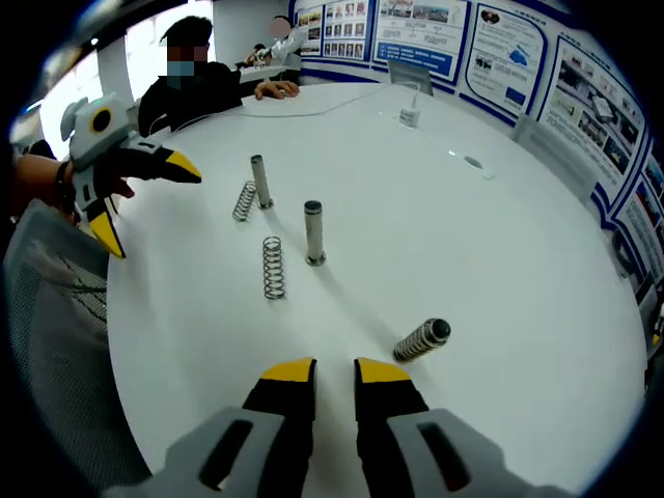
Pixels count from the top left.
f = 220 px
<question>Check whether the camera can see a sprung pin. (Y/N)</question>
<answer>Y.</answer>
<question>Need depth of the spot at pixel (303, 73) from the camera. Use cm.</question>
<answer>298.1 centimetres.</answer>
